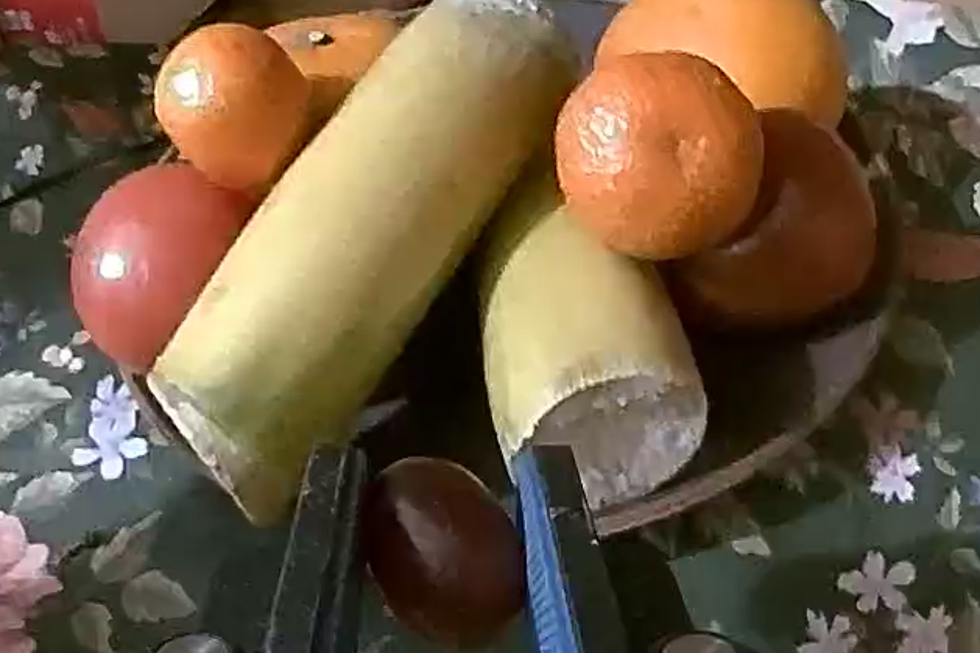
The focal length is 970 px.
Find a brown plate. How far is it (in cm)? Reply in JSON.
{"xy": [787, 413], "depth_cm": 17.2}
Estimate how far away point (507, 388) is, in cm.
16.0
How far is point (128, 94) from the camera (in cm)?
32.2
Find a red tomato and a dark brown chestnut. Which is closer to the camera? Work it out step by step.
Red tomato: pixel (144, 273), depth ≈ 18.6 cm
Dark brown chestnut: pixel (444, 569), depth ≈ 11.0 cm
Comparison: 11.0 < 18.6
Answer: dark brown chestnut
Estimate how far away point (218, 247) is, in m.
0.188
